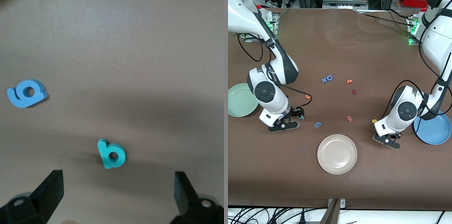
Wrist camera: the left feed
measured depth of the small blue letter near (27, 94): 187 mm
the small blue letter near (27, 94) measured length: 34 mm
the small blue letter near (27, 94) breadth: 24 mm
